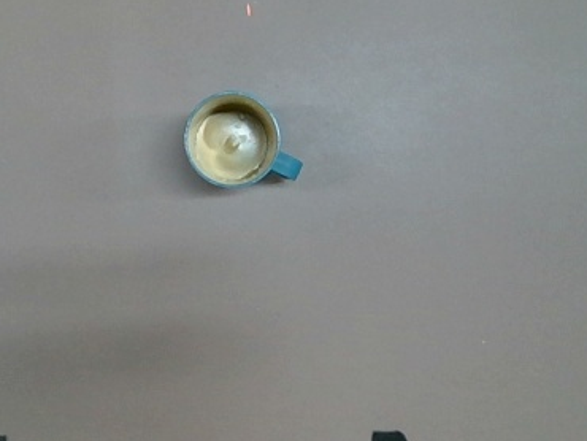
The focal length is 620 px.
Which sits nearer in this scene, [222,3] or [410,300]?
[222,3]

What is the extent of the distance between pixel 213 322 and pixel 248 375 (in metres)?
0.065

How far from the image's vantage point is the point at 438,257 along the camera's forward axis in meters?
0.637

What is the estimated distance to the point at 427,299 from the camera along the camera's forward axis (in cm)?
64.0

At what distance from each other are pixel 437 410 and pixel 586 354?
16.3cm

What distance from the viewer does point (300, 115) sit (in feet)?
2.017

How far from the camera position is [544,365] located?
2.149ft

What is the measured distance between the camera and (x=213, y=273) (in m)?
0.619

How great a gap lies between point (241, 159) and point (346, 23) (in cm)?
16.9

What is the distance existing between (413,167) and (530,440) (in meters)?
0.310

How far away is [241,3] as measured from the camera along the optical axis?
0.601 meters

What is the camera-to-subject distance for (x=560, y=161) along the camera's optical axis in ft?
2.100

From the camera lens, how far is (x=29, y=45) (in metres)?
0.586

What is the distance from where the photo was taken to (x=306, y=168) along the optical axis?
619mm

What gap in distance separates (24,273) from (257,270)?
0.238m

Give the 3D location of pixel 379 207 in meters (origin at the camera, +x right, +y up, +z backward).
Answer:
(0.085, 0.013, -0.628)

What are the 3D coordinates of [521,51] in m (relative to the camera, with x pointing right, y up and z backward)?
(0.223, 0.167, -0.628)

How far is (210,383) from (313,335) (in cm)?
11.7

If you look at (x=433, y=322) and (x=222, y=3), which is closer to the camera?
(x=222, y=3)

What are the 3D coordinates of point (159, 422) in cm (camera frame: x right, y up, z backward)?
(-14.0, -21.0, -62.6)
